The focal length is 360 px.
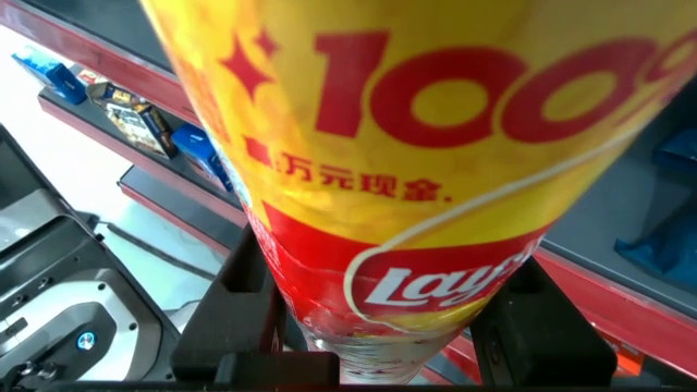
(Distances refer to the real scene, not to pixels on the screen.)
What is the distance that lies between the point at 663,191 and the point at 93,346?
1.707ft

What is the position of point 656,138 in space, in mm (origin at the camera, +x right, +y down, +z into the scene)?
(244, -44, 280)

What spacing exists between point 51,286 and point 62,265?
0.98 inches

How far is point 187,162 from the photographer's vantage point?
0.777 m

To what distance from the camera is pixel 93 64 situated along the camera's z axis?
42.8 centimetres

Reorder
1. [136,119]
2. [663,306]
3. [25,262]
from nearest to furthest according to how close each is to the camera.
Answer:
[663,306] → [25,262] → [136,119]

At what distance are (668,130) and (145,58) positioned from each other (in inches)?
19.43

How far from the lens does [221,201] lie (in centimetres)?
75.6

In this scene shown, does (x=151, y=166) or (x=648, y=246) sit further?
(x=151, y=166)

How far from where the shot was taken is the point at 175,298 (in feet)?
3.927

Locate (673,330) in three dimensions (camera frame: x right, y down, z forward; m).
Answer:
(0.213, 0.089, 0.232)

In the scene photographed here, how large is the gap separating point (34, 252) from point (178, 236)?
0.930m

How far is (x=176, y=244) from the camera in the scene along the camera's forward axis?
49.84 inches

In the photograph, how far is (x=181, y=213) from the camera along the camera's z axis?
3.916 ft

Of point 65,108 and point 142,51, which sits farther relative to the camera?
point 65,108

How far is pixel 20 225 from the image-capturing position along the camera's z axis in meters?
0.389

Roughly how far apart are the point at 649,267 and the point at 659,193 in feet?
0.209

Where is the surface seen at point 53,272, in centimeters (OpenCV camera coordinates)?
(-32.1, 8.5, 38.7)

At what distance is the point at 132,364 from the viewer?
0.349 m

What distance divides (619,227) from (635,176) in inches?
1.84

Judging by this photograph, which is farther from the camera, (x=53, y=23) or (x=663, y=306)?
(x=53, y=23)

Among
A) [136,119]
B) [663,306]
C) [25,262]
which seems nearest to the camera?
[663,306]

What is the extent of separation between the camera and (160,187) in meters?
1.234
